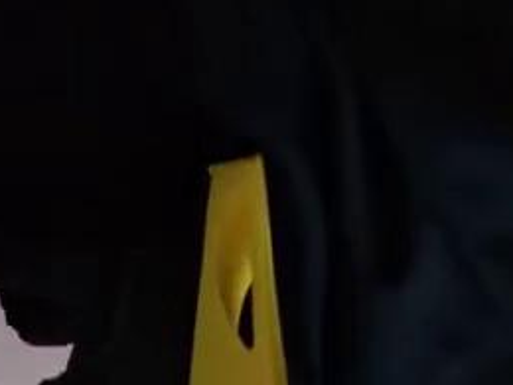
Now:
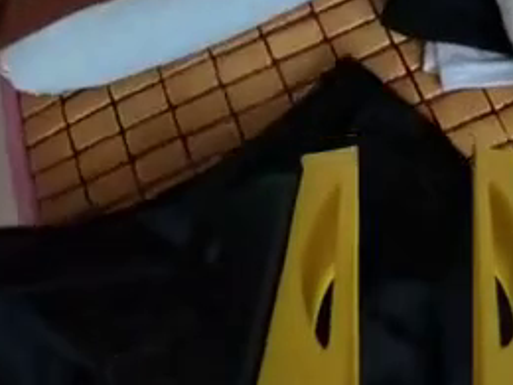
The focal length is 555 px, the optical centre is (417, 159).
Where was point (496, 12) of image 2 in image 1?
out of view
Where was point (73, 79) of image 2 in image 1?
out of view
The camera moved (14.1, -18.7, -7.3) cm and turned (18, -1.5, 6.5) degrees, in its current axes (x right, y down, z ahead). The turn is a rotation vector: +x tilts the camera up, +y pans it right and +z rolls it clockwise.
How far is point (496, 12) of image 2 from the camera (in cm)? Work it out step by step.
Match in image 1: out of view, so can't triangulate
Estimated depth ≈ 32.0 cm
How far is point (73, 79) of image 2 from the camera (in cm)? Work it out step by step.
Match in image 1: out of view, so can't triangulate
Estimated depth ≈ 31.8 cm
